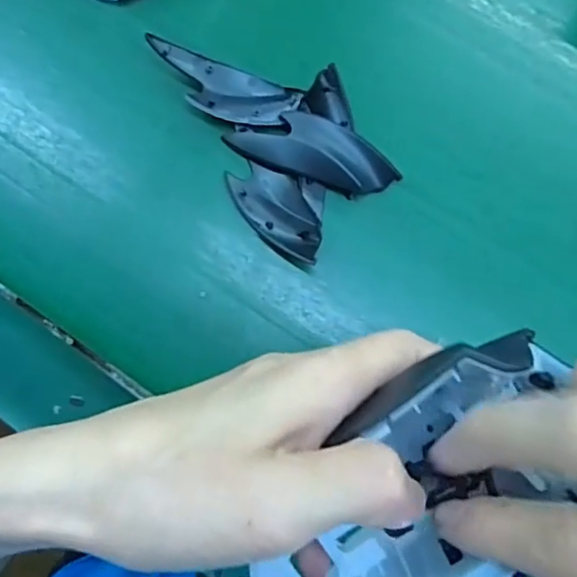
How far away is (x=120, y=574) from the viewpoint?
0.406m

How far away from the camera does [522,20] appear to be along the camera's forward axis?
0.350 m

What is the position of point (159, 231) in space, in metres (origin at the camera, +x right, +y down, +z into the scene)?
(-0.075, -0.035, 0.328)

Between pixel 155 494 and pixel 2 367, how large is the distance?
8.10 inches

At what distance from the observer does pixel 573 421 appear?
5.40 inches

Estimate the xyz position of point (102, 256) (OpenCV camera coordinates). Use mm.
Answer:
(-107, -21, 327)

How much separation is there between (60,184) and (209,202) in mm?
87

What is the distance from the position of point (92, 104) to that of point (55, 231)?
79mm

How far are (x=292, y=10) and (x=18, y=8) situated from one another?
17.1cm

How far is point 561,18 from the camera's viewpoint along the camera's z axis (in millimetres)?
355

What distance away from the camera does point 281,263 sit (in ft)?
1.064

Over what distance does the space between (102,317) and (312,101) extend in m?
0.170

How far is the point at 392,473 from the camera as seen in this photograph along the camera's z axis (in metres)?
0.150

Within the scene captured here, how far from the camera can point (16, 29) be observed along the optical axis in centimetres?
33.5

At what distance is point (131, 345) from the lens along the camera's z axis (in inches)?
12.77

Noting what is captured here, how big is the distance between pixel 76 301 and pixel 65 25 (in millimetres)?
171

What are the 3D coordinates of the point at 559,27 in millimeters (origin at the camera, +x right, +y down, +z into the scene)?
(170, -167, 354)

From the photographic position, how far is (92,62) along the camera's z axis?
33.4 cm
